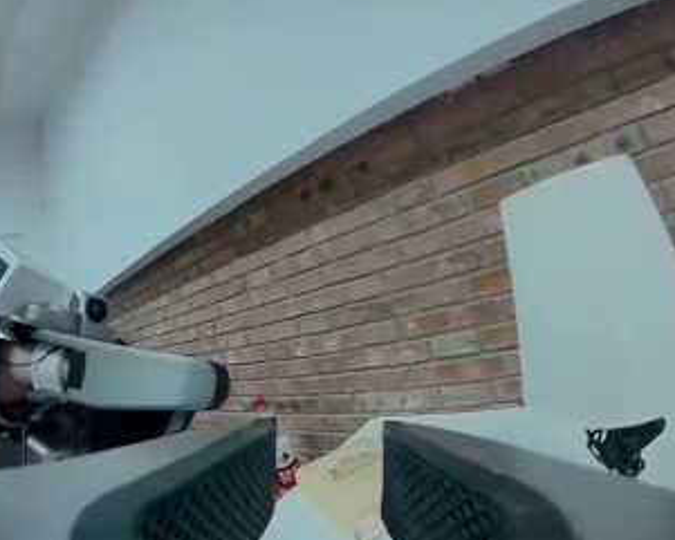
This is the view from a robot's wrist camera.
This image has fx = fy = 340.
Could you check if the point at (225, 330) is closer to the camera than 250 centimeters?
yes

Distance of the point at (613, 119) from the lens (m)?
Its depth is about 0.507 meters.

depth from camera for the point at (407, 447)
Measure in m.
Roughly 0.089 meters from the viewpoint.

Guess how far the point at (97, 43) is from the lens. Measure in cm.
It's roughly 148.3 centimeters from the lens.

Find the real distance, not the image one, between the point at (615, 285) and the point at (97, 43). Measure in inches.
roughly 95.3 inches

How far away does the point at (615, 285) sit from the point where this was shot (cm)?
18.5 centimeters.

